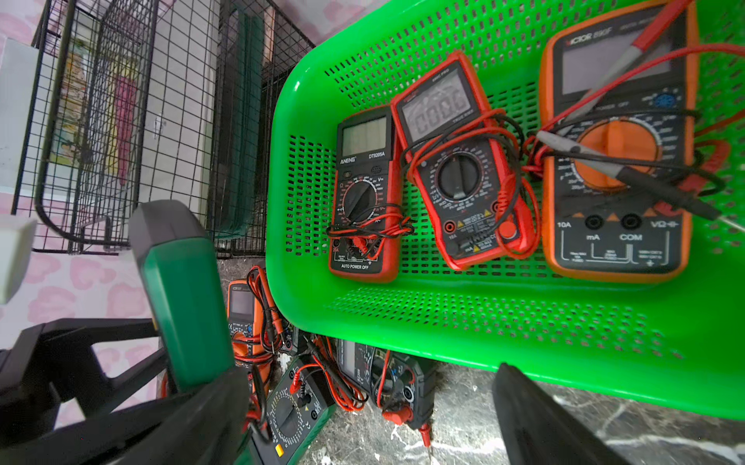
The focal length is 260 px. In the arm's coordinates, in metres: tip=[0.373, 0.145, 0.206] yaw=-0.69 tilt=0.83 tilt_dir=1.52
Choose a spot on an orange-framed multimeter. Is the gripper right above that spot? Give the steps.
Orange-framed multimeter: at (368, 149)
Where the gripper would land: (450, 337)
Error right in the picture ≈ -0.098 m
Error up in the picture ≈ 0.172 m
Picture right, in the arm's axes = (cos(yaw), sin(yaw)) = (cos(-0.69), sin(-0.69)) = (0.771, -0.637)
Picture up, in the arm's axes = (-sin(yaw), cos(yaw)) = (0.637, 0.771)
Move = error right × picture right + error up × picture up = -0.098 × (0.771, -0.637) + 0.172 × (0.637, 0.771) = (0.034, 0.195) m
New position = tip + move = (0.373, 0.145) + (0.034, 0.195) = (0.407, 0.340) m
Distance to move = √(0.034² + 0.195²) = 0.198 m
Lined up (within 0.02 m)? 0.198 ≥ 0.02, so no
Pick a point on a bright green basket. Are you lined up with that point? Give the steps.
Bright green basket: at (642, 343)
Where the gripper would land: (450, 337)
Error right in the picture ≈ 0.098 m
Error up in the picture ≈ 0.004 m
Picture right, in the arm's axes = (cos(yaw), sin(yaw)) = (cos(-0.69), sin(-0.69)) = (0.771, -0.637)
Picture up, in the arm's axes = (-sin(yaw), cos(yaw)) = (0.637, 0.771)
Move = error right × picture right + error up × picture up = 0.098 × (0.771, -0.637) + 0.004 × (0.637, 0.771) = (0.078, -0.059) m
New position = tip + move = (0.373, 0.145) + (0.078, -0.059) = (0.451, 0.086) m
Distance to move = √(0.078² + (-0.059)²) = 0.098 m
Lined up (within 0.02 m)? 0.098 ≥ 0.02, so no
